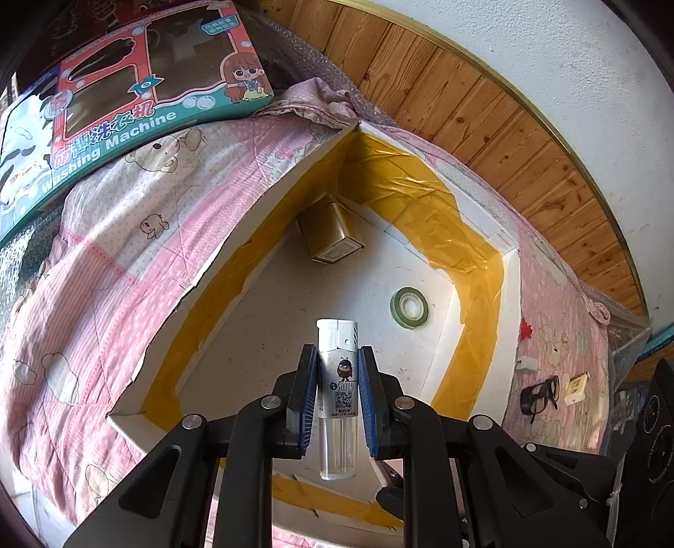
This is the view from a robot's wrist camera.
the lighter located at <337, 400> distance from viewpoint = 11.3 cm.
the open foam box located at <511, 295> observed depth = 21.5 cm.
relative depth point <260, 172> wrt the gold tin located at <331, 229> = 6.8 cm.
